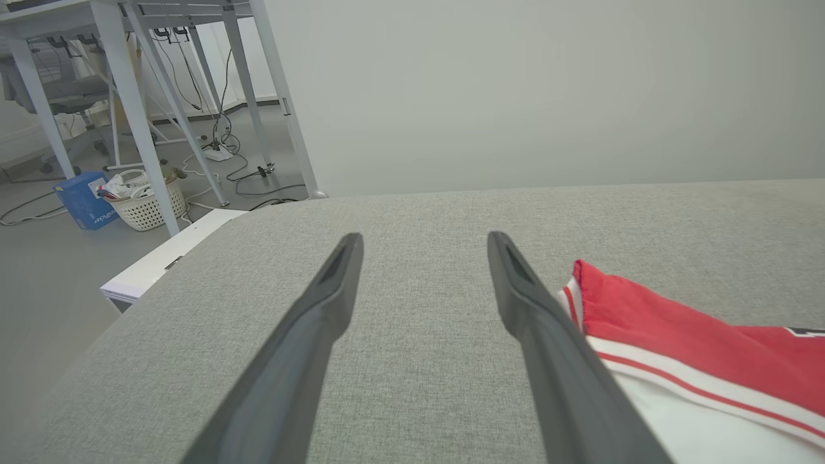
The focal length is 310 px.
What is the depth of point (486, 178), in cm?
65.1
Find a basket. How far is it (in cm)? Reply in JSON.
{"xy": [145, 203], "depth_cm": 113.3}
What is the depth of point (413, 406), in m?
0.19
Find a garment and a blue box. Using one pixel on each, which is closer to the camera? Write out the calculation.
Garment: at (677, 336), depth ≈ 19.8 cm
Blue box: at (84, 200), depth ≈ 119.8 cm
Compare the depths: 19.8 < 119.8
Closer: garment
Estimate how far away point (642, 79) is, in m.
0.51
